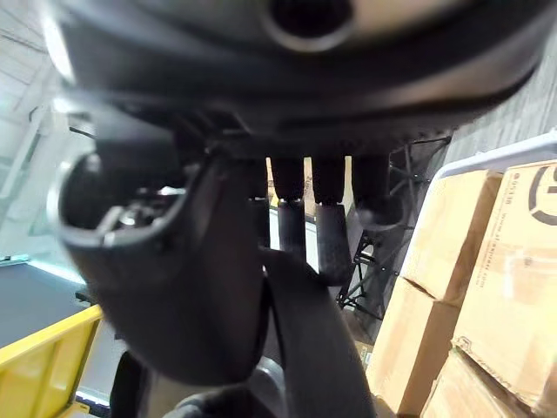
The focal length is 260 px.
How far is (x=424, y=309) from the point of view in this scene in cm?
50.7

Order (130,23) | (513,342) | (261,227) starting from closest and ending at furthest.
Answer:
(130,23)
(261,227)
(513,342)

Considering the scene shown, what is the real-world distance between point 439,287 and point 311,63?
570 mm

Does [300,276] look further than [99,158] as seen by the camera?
Yes

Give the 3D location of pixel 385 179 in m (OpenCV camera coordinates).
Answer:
(0.043, -0.014, 0.113)

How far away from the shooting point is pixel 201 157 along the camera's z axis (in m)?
0.049

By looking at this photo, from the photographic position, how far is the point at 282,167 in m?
0.126

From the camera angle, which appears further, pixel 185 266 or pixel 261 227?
pixel 261 227

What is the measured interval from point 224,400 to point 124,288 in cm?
5.3

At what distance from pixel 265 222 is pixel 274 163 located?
1.13 inches

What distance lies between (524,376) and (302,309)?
339mm

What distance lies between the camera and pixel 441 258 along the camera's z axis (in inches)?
20.74

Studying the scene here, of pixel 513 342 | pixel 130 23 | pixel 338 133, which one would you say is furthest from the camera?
pixel 513 342

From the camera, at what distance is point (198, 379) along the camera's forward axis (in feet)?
0.225

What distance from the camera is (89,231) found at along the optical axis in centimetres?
4.6

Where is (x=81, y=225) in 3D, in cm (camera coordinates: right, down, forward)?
(-3.6, 0.2, 4.7)

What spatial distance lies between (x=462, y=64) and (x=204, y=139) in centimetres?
4.7

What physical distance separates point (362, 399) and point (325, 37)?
3.12 inches

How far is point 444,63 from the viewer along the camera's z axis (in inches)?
1.76

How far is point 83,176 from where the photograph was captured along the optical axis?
0.046 m

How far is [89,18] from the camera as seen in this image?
36 millimetres

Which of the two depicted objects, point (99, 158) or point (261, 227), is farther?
point (261, 227)

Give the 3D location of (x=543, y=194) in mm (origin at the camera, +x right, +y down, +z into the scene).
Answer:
(355, -26, 358)
